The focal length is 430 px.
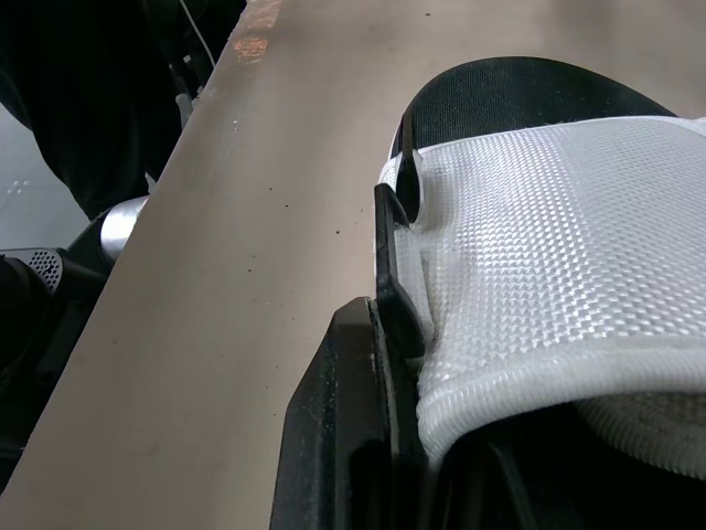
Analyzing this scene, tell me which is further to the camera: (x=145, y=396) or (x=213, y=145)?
(x=213, y=145)

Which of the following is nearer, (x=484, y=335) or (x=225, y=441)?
(x=484, y=335)

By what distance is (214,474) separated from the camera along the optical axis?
0.346 ft

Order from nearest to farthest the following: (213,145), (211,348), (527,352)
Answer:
(527,352) < (211,348) < (213,145)

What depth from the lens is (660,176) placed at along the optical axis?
0.080m

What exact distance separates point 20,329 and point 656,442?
0.303m

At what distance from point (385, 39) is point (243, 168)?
0.098 metres

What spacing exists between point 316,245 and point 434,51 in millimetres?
114

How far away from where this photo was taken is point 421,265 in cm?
7.7

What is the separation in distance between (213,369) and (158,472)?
2.8cm

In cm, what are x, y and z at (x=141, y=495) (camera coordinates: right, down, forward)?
(-5.2, 5.6, 10.5)

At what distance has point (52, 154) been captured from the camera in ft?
2.482

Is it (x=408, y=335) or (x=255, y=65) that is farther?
(x=255, y=65)

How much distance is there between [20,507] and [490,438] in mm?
120

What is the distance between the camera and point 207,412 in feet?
0.376

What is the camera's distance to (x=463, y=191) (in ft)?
0.302

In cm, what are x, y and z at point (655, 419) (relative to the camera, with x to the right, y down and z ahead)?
(4.5, 2.2, 6.3)

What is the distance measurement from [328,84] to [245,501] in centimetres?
16.3

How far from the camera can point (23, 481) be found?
112mm

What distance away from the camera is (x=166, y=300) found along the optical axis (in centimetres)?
13.8

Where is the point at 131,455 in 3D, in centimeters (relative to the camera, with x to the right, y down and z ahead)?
(-5.7, 4.9, 11.1)

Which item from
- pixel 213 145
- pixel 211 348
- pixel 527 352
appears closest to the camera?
pixel 527 352

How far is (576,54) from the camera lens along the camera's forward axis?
0.560ft
